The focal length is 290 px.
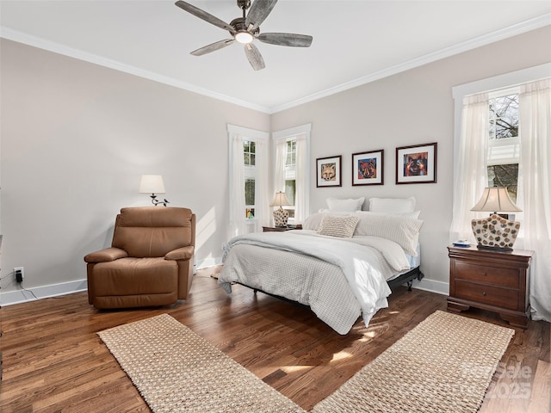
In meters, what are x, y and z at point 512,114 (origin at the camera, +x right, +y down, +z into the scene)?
(2.55, -0.99, 3.13)

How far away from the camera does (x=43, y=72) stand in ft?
10.9

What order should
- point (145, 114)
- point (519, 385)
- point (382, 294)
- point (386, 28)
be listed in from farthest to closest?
point (145, 114) → point (386, 28) → point (382, 294) → point (519, 385)

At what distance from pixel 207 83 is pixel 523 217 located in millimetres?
4387

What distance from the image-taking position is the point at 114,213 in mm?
3910

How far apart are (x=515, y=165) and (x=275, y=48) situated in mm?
2922

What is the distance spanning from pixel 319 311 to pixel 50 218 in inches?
128

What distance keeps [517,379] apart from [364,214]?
83.8 inches

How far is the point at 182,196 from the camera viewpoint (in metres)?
4.58

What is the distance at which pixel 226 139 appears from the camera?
514 cm

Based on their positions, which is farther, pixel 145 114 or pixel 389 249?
pixel 145 114

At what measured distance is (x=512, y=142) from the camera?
308 centimetres

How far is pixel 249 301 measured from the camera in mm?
3268

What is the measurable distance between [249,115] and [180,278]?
3.47 meters

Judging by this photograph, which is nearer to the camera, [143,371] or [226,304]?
[143,371]

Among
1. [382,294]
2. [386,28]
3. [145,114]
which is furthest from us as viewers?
[145,114]

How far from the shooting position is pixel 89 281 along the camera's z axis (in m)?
2.95

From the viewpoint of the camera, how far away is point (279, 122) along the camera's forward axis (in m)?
5.67

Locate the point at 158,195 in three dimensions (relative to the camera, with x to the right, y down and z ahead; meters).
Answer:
(-1.73, -0.16, 4.33)

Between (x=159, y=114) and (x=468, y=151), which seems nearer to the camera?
(x=468, y=151)

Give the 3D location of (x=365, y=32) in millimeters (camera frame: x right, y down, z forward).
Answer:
(952, -1844, 3084)

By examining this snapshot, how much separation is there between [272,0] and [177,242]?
2.71 m

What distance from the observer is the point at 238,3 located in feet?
8.36
